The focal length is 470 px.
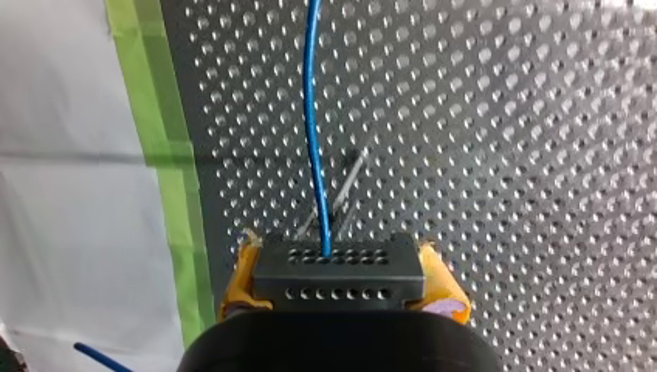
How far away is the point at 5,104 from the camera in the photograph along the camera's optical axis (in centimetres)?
45.0

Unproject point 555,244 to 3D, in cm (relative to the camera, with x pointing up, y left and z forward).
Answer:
(-3.8, -18.8, 39.1)

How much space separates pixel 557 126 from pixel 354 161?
0.517 feet

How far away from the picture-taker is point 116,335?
547 millimetres

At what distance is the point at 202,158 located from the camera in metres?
0.427

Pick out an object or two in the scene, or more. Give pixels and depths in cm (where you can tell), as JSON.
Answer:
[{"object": "black connector", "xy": [340, 267], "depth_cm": 11.7}, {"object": "cable", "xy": [312, 117]}]

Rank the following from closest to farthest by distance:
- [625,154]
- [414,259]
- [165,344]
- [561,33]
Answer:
1. [414,259]
2. [561,33]
3. [625,154]
4. [165,344]

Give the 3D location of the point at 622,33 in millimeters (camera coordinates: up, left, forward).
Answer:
(114, -200, 321)

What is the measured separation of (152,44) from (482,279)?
1.147 feet

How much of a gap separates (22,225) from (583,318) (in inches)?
22.57

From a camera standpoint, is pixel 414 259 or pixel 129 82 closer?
pixel 414 259

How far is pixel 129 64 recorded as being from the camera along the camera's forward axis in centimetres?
40.6

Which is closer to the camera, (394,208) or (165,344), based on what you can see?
(394,208)

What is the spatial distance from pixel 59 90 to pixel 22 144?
0.081 meters

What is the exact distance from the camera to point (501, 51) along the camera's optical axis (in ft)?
1.119

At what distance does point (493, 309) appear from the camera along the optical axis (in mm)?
424

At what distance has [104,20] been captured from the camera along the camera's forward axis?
39.6 centimetres

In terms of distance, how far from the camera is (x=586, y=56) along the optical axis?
1.086ft
